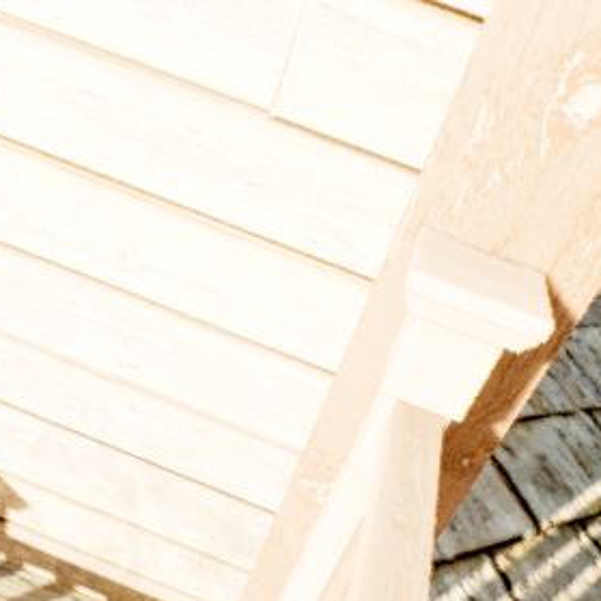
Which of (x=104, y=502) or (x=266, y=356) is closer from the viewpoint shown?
(x=266, y=356)

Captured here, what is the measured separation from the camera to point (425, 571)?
637 millimetres

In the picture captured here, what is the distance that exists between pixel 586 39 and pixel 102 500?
1085mm

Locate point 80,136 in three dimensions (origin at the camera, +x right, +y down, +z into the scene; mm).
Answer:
(-322, -227, 1050)

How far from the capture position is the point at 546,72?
0.87 metres

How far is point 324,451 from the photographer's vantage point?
112cm

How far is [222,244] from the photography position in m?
1.07

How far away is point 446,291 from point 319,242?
10.9 inches

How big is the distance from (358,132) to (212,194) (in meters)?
0.22

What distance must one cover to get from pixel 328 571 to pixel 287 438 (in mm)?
240

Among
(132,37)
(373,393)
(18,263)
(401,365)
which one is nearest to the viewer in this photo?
(401,365)

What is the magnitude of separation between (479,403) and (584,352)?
1495mm

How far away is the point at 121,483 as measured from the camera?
1293mm

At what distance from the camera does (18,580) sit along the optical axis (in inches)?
56.1

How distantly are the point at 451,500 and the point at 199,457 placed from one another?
0.45m

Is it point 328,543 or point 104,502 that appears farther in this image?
point 104,502

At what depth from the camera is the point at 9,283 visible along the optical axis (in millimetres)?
1170

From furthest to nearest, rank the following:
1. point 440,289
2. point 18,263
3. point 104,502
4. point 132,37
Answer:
point 104,502 > point 18,263 > point 132,37 > point 440,289

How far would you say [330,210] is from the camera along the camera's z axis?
3.33 feet

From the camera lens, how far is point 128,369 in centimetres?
119

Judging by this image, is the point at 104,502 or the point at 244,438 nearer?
the point at 244,438

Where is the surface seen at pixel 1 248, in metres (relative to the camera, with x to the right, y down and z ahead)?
(-0.50, -0.08, 1.15)

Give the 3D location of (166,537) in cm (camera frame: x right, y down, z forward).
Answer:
(-27, 48, 132)
